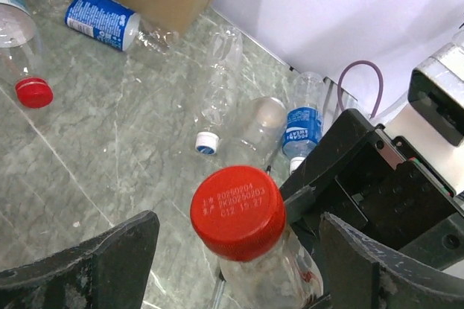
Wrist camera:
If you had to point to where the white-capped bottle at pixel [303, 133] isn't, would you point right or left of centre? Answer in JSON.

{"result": "left"}

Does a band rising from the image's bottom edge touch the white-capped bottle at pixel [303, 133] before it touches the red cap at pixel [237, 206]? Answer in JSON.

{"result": "no"}

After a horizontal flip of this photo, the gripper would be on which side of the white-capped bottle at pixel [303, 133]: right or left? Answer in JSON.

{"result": "right"}

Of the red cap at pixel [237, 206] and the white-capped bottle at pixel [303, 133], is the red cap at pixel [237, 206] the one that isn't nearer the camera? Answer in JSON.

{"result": "no"}

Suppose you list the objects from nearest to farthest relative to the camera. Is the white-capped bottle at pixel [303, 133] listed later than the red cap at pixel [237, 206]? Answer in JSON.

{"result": "yes"}

